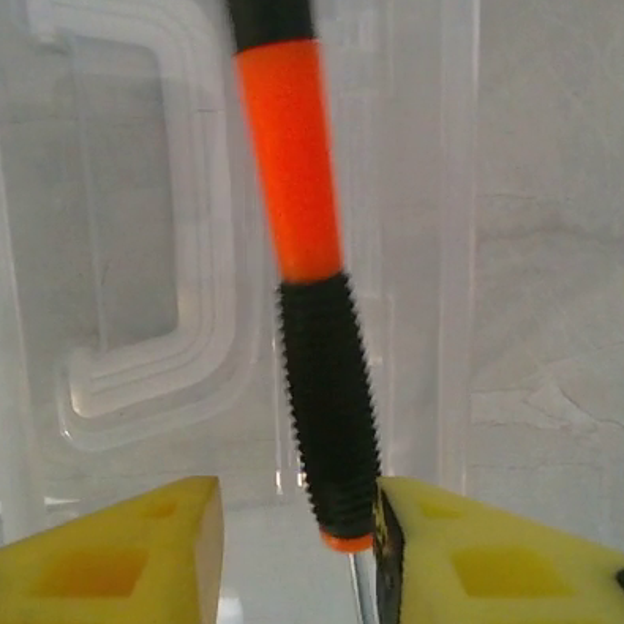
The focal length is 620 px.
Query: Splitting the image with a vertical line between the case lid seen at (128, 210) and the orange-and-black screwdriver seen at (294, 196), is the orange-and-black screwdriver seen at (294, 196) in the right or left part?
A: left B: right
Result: B
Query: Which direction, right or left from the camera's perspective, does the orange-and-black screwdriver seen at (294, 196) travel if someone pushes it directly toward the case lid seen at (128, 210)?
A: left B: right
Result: A
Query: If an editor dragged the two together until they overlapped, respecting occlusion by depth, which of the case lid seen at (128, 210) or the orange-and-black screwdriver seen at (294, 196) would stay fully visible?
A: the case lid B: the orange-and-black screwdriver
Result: B
